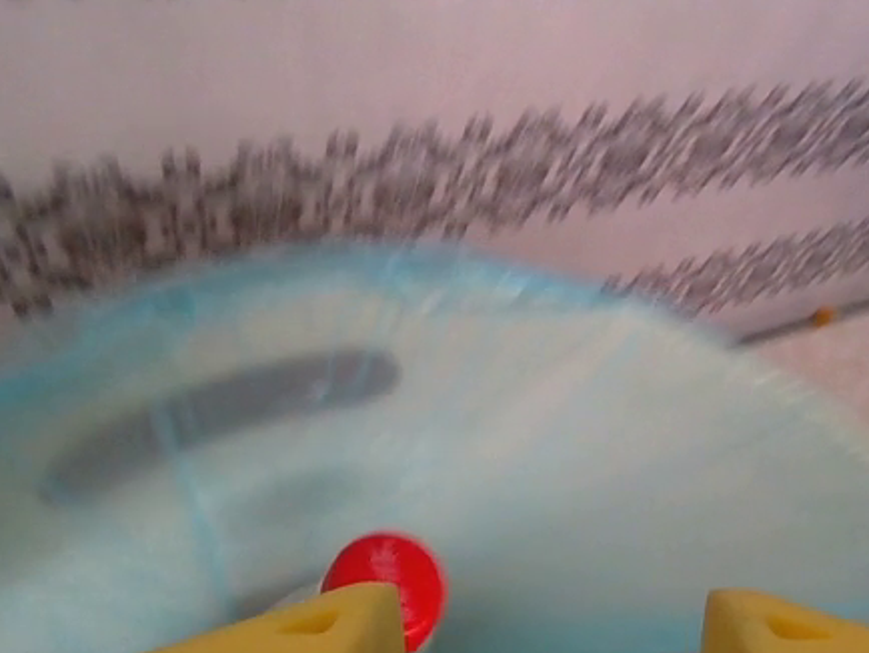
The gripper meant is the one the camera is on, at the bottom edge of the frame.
Does the blue bag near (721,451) lie closer than 30 cm to the tips of the claw? yes
Distance of the red-capped bottle from the gripper fingertips? Roughly is fine. 11 cm
